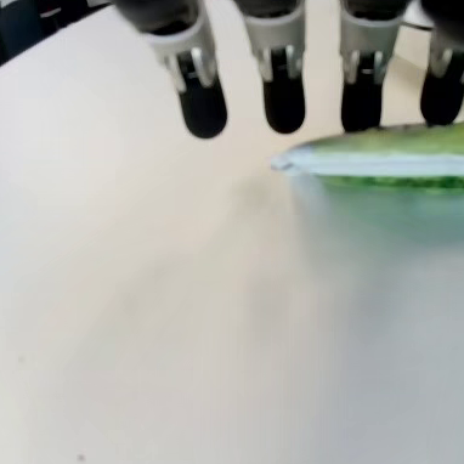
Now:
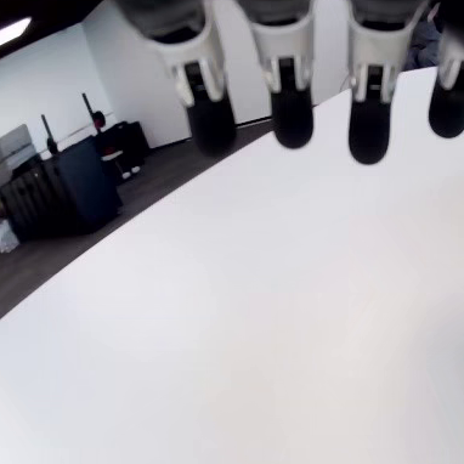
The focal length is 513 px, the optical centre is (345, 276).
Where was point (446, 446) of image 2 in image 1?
[208, 168]
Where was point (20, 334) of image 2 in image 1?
out of view
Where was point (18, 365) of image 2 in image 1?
out of view
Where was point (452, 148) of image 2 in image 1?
out of view
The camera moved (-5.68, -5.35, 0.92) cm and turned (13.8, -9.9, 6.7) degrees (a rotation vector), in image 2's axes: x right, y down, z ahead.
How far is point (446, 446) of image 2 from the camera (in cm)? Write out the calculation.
In image 1: (208, 168)
Lens distortion: too large to triangulate
Depth ≈ 17.7 cm
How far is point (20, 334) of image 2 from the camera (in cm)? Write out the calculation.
In image 1: out of view, so can't triangulate
Depth ≈ 43.9 cm
